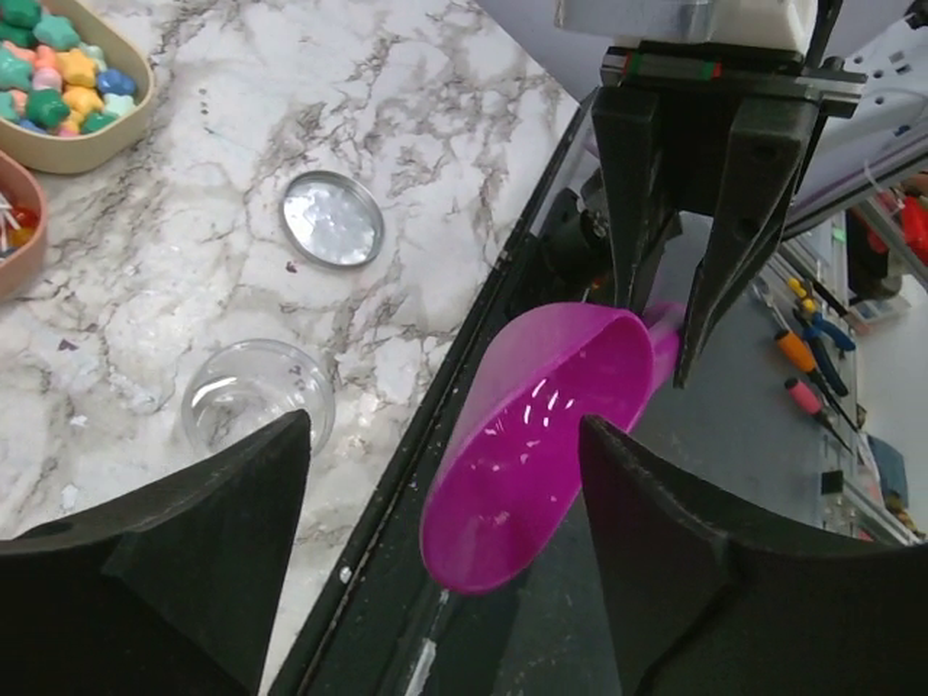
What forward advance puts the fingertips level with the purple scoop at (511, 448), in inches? In the gripper's forward direction, the gap from the tips to the purple scoop at (511, 448) measures 0.4 in.
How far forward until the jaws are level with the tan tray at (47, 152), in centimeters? To be level with the tan tray at (47, 152), the gripper must still advance 22.5 cm.
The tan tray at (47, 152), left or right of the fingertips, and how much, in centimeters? To line the gripper up with the tan tray at (47, 152), it needs to move 24.4 cm to the left.
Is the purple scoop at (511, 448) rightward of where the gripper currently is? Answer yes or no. yes
